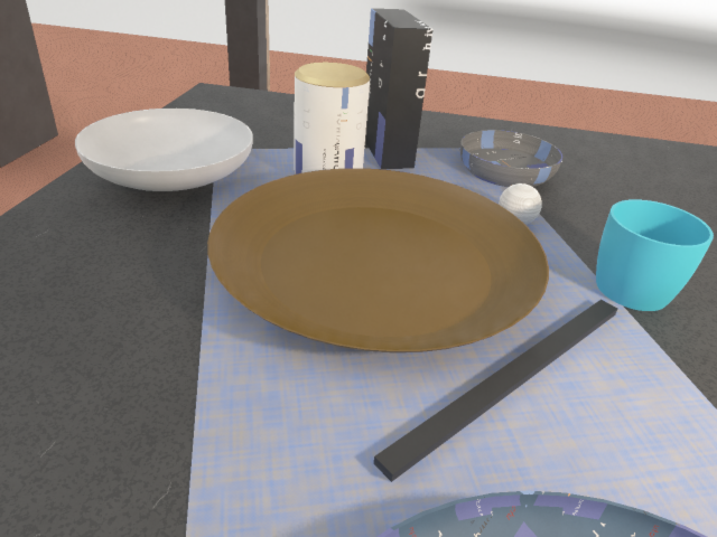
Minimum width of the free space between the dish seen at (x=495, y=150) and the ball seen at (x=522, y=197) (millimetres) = 50
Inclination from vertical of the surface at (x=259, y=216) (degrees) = 62
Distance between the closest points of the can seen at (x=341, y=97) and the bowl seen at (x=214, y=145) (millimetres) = 42
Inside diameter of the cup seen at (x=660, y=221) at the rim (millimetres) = 69
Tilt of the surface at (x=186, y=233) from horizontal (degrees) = 0
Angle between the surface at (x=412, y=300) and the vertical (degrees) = 90
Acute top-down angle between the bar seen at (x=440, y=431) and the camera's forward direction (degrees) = 47
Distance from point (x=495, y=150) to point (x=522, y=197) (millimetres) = 185
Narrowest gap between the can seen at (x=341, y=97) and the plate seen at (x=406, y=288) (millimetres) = 6
